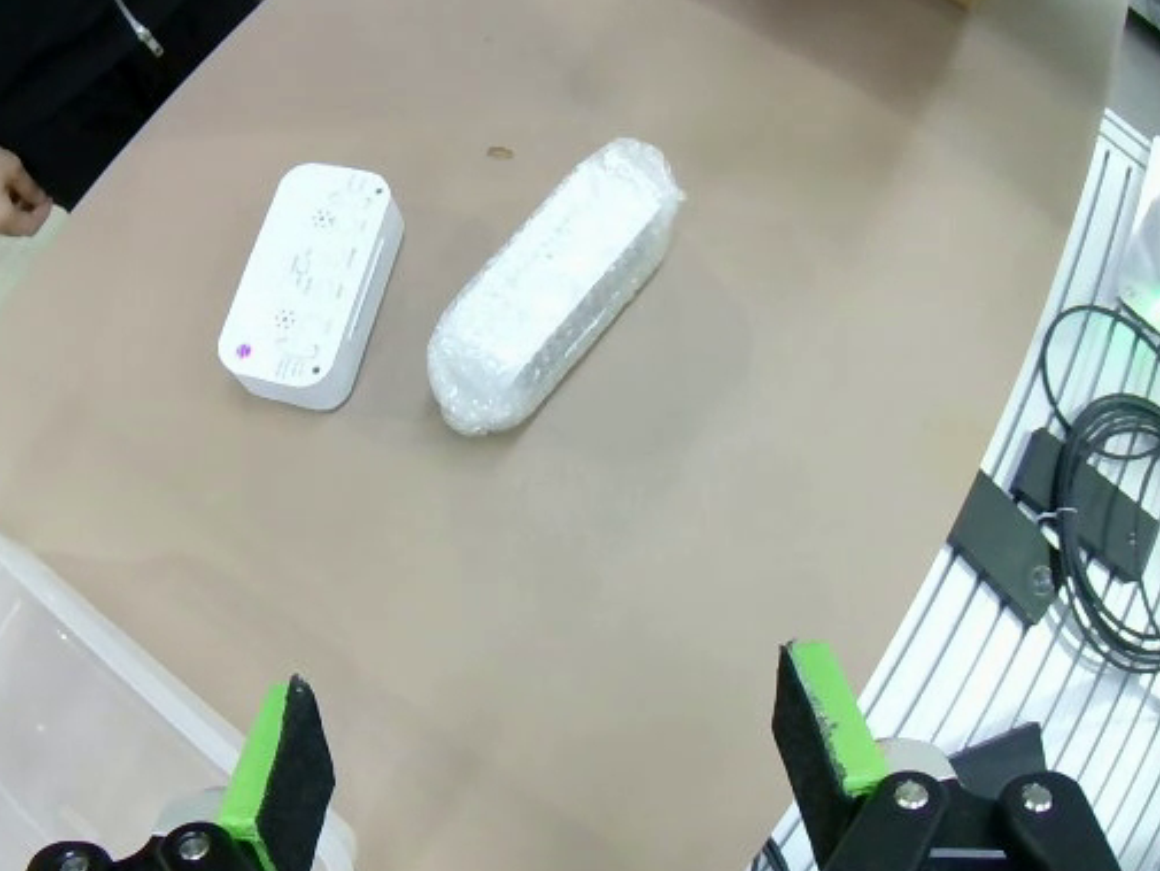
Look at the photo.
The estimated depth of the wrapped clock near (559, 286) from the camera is 40 centimetres.
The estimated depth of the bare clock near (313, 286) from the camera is 45 centimetres.
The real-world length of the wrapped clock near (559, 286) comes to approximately 18 centimetres.
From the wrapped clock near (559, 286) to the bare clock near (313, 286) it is 14 centimetres.
